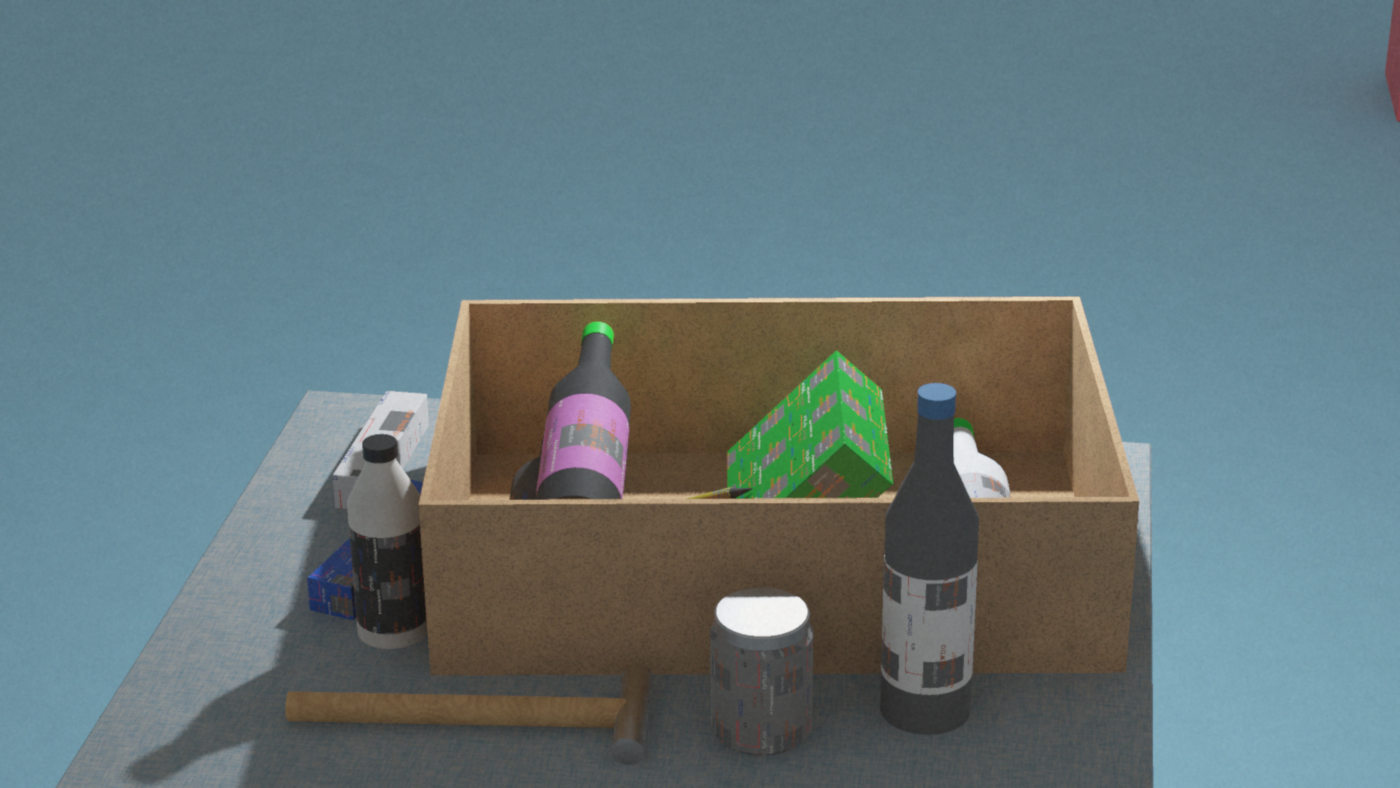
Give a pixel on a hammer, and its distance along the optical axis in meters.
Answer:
[494, 710], 2.121 meters

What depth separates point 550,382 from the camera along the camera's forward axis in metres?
2.515

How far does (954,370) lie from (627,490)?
342 mm

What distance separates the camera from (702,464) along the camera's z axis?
2530mm

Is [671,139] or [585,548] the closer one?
[585,548]

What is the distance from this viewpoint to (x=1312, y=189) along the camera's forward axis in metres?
4.869

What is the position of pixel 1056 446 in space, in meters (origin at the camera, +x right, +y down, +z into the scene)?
(0.356, 0.052, 2.544)

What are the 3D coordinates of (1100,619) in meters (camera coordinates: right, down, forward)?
(0.341, 0.192, 2.174)

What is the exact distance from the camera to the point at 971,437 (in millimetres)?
2472

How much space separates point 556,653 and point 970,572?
374 mm

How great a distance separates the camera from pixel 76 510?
3819 millimetres

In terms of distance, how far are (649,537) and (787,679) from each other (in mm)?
177

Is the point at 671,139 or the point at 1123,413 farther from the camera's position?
the point at 671,139

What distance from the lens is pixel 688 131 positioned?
5.169 m

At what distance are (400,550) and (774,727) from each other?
36.9cm

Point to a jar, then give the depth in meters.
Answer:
[761, 671], 2.050 meters

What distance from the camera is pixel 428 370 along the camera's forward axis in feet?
13.852

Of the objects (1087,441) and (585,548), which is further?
(1087,441)

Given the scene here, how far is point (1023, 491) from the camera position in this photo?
247.5cm
